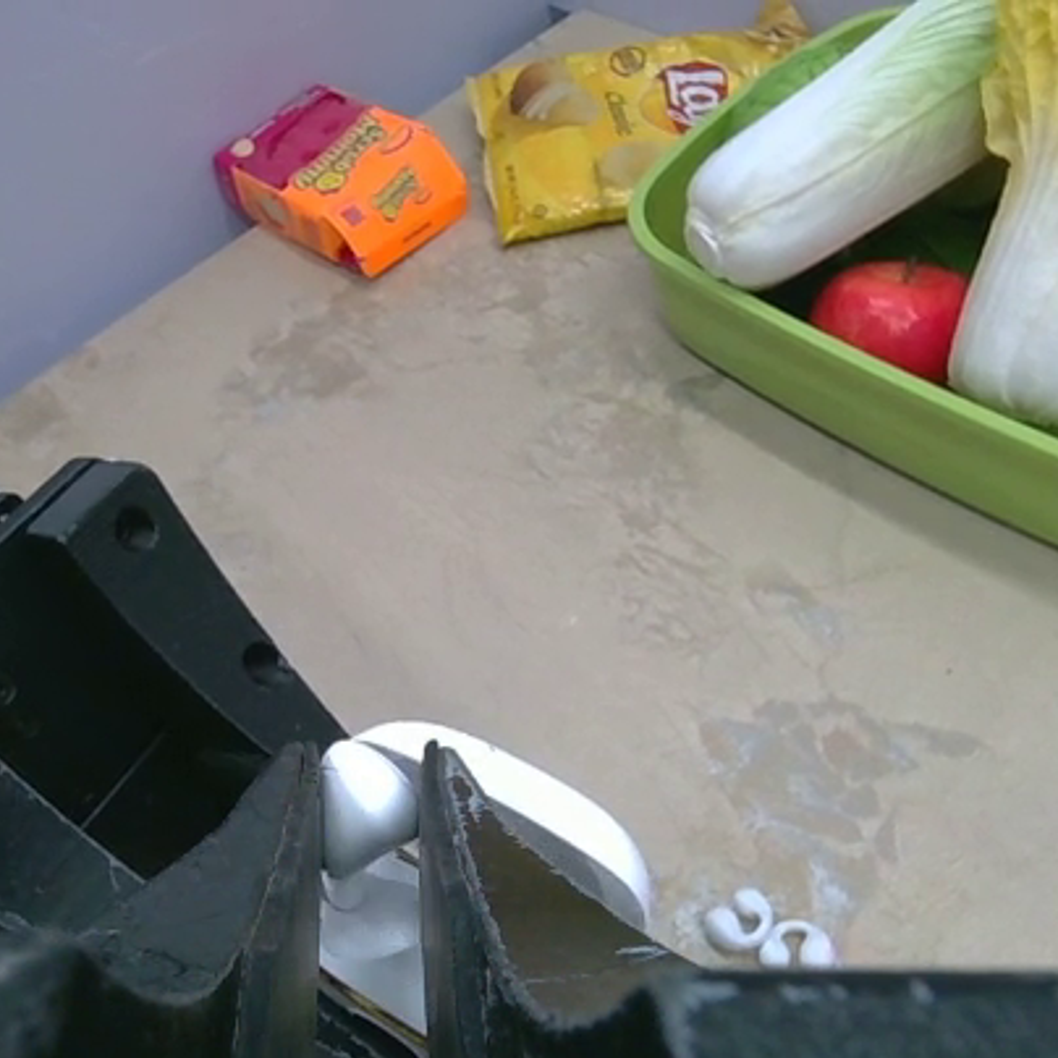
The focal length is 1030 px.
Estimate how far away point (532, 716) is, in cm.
48.9
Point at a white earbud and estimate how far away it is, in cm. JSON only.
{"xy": [813, 930], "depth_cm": 40.6}
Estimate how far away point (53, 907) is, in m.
0.153
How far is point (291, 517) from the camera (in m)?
0.585
